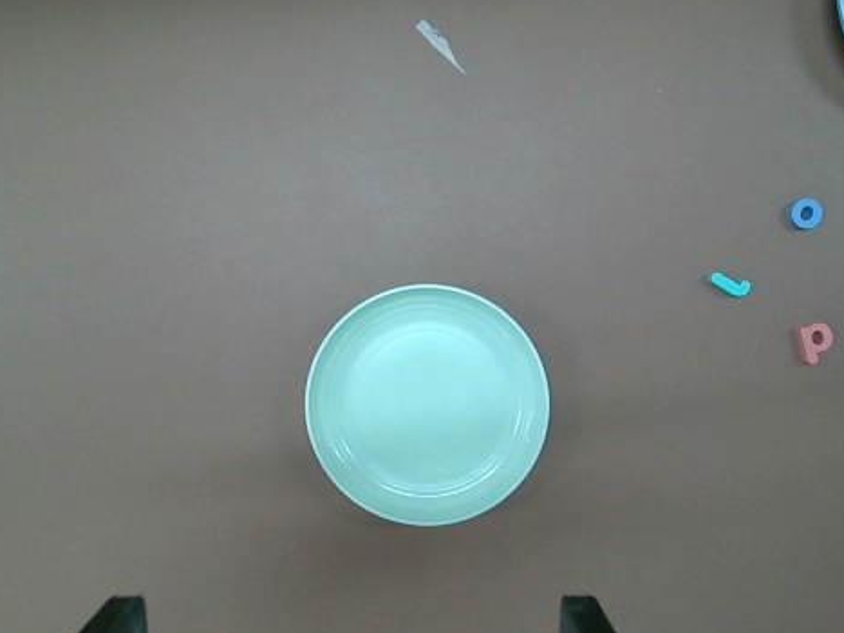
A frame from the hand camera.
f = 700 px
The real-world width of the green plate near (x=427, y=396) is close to 19.6 centimetres.
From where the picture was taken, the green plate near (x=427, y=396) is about 58.9 centimetres away.
